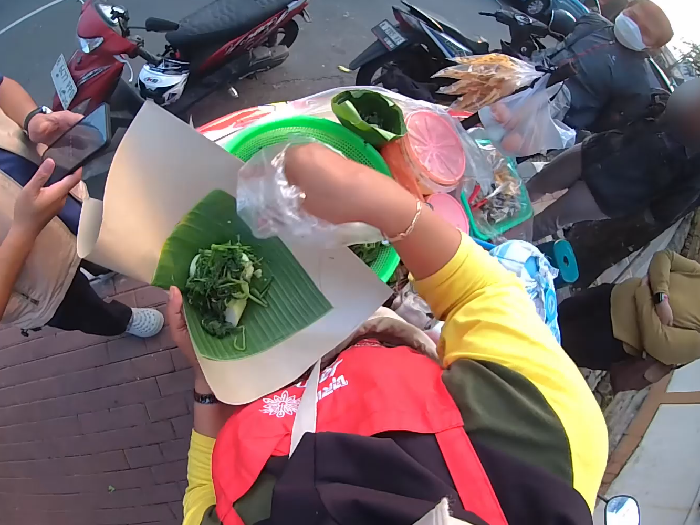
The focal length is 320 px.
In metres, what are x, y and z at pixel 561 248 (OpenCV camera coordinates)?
(1.155, -0.089, 1.481)

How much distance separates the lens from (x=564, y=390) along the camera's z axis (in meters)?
0.179

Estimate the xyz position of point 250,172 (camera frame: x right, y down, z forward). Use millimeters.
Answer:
(-104, -96, 319)

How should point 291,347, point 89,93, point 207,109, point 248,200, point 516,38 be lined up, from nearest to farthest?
1. point 248,200
2. point 291,347
3. point 89,93
4. point 207,109
5. point 516,38

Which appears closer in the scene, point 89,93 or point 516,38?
point 89,93

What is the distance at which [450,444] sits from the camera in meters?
0.184

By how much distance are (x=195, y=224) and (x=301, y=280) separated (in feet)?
0.496

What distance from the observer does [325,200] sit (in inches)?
11.13

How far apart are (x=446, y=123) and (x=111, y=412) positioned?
5.426ft

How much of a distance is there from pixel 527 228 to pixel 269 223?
101.0cm

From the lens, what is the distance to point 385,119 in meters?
0.653

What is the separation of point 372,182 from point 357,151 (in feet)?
1.181

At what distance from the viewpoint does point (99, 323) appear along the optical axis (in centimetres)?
77.7

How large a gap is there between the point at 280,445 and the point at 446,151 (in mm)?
633

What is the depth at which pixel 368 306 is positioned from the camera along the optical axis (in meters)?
0.384

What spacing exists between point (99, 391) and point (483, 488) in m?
1.541

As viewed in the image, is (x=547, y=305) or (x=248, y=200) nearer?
(x=248, y=200)

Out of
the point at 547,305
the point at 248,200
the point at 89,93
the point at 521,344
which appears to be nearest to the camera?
the point at 521,344

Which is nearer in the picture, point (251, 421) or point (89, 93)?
point (251, 421)

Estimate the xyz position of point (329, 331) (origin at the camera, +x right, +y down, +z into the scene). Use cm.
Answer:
(-2.4, 8.2, 37.6)

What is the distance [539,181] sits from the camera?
156.2cm

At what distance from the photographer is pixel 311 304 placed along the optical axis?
39.1 cm

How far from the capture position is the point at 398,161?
600 mm
